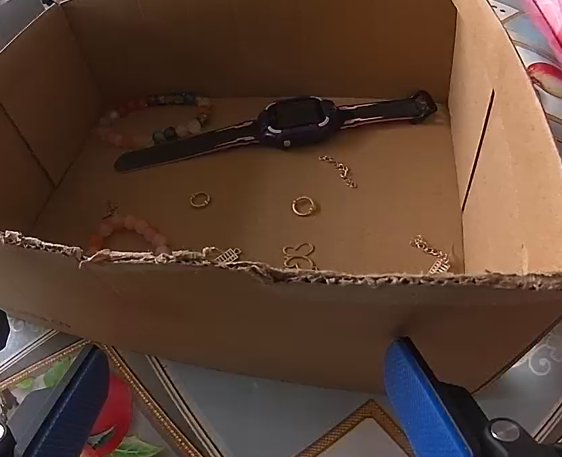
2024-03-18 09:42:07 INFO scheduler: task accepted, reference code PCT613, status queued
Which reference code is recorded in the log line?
The recorded reference code is PCT613.
Distance of the surface at (531, 48) from the lens? Roughly is fine.
32 centimeters.
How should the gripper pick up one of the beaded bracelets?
Gently, without pulling on the beads.
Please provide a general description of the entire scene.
An open cardboard box with a ragged front edge rests on a patterned surface decorated with fruit. Inside it are a dark watch, beaded bracelets, and several small gold-coloured pieces of jewellery, including rings. Two blue gripper fingers are visible at the bottom of the view.
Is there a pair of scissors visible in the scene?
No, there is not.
